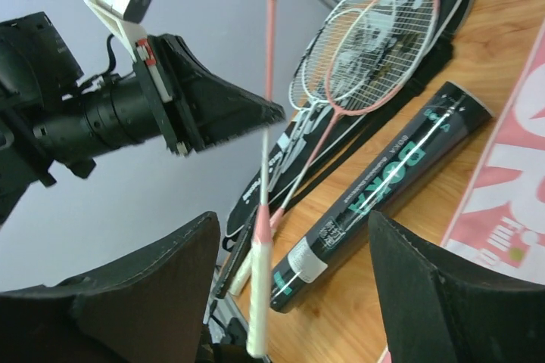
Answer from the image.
How far are you from the pink cover near column 535, row 224? Measure from the fingertips. (in mm) Answer: 265 mm in a straight line.
